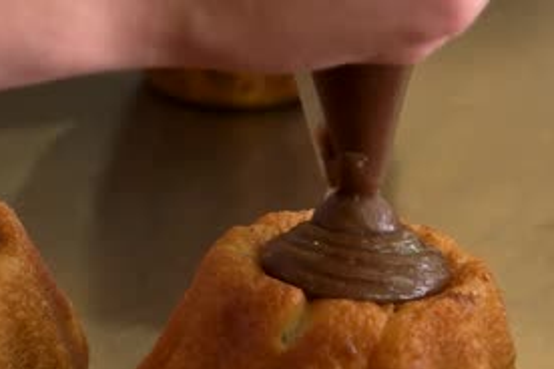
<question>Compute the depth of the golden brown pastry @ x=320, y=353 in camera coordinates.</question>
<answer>474 millimetres.</answer>
